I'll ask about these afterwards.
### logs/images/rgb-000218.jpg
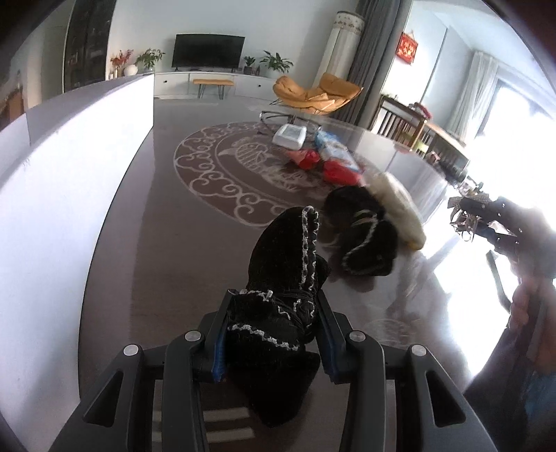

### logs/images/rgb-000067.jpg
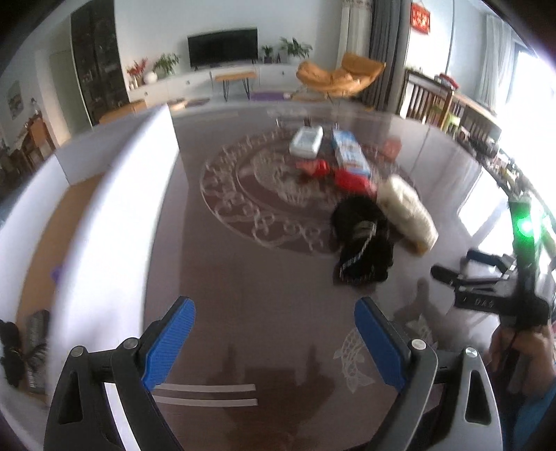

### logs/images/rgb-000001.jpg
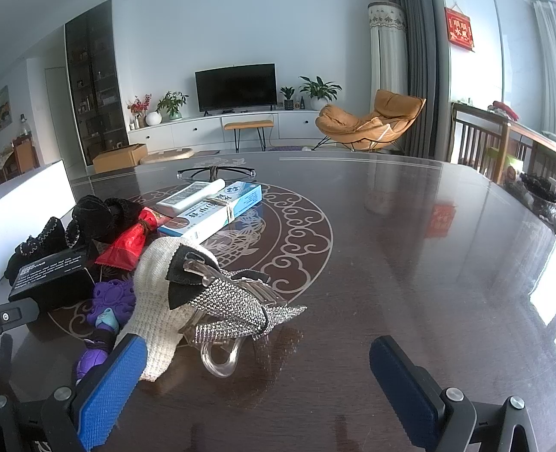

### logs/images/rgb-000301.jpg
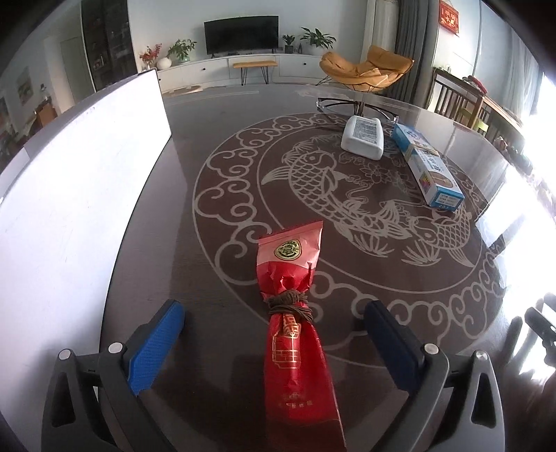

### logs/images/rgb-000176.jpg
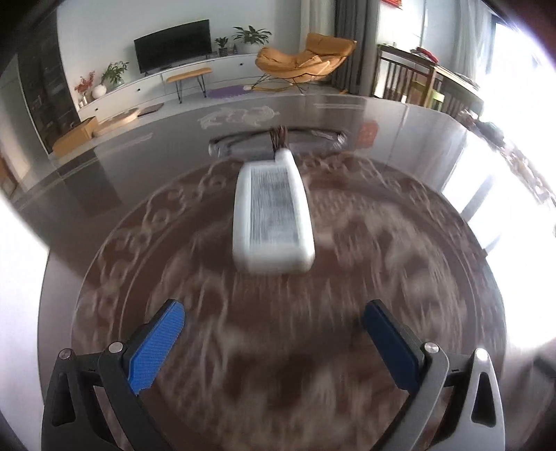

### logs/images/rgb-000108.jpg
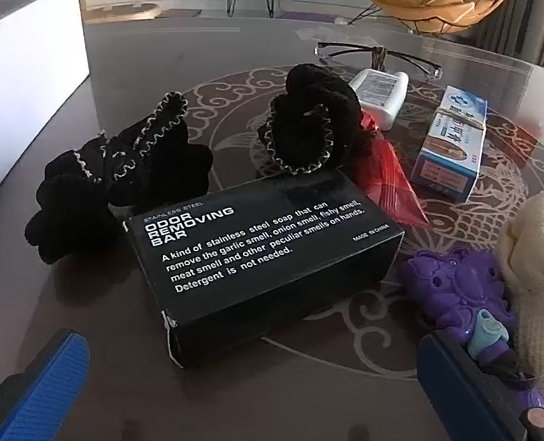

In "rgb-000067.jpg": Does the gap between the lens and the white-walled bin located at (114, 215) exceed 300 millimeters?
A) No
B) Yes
A)
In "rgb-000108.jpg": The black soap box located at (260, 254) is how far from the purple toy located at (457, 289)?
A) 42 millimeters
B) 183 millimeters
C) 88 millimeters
C)
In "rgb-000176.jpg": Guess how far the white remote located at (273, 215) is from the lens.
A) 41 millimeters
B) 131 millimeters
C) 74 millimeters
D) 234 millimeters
B)
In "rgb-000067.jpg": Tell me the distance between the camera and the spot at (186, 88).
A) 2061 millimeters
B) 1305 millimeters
A)
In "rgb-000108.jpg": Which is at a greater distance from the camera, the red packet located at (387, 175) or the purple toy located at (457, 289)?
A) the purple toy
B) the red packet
B)
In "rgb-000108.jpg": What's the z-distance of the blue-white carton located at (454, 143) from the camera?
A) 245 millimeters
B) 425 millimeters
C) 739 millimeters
A)
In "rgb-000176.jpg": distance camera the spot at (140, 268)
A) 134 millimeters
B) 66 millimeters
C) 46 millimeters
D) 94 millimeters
A)
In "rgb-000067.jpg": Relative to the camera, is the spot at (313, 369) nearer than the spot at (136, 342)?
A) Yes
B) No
B)
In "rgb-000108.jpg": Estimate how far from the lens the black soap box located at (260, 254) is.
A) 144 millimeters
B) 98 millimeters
A)
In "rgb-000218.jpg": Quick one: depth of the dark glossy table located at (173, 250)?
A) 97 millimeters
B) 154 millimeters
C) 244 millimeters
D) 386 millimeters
B)
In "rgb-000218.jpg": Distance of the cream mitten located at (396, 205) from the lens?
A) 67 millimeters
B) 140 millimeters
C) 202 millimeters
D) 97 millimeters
C)
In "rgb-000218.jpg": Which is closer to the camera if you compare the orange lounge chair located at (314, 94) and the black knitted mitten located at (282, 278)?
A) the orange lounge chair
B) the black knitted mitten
B)
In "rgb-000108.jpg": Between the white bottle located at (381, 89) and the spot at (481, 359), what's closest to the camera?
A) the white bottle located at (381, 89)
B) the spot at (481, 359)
B)
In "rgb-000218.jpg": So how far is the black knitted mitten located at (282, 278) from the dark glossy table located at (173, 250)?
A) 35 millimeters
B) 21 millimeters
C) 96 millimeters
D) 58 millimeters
C)
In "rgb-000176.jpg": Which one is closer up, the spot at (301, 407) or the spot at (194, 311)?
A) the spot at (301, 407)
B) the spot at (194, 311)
A)
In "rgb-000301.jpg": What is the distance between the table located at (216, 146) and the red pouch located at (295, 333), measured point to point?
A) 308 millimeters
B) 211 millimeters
B)
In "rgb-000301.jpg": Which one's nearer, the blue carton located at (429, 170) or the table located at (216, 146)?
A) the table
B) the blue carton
B)
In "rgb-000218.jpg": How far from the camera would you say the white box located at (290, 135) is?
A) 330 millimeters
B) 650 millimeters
A)
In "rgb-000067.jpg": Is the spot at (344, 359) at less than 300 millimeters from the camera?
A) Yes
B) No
A)
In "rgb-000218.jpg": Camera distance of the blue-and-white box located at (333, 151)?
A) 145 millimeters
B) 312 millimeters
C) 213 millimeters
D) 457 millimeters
B)
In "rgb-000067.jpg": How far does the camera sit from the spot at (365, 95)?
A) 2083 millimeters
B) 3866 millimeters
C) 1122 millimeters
A)
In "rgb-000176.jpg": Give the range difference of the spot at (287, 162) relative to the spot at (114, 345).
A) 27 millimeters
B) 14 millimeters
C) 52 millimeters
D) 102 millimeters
D)
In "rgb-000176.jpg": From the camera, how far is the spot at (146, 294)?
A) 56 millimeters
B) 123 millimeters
B)
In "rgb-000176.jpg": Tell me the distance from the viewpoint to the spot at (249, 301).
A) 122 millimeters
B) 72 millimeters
A)
